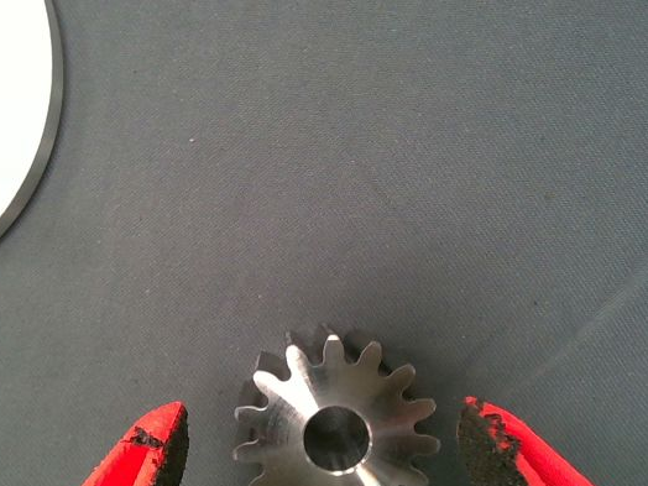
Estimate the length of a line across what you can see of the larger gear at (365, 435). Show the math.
Real size ≈ 3.9 cm
Edge pixels: (252, 435), (428, 435)
Size in pixels = 428 - 252 = 176 px
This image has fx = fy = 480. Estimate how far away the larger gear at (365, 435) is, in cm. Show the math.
Distance from the camera = focal length * real size / size in pixels = 480 * 3.9 / 176 = 10.6 cm
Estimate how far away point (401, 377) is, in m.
0.10
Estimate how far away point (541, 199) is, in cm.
13.9
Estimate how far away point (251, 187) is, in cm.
14.0
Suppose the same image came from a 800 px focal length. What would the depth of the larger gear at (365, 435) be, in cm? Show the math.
Distance from the camera = focal length * real size / size in pixels = 800 * 3.9 / 176 = 17.7 cm
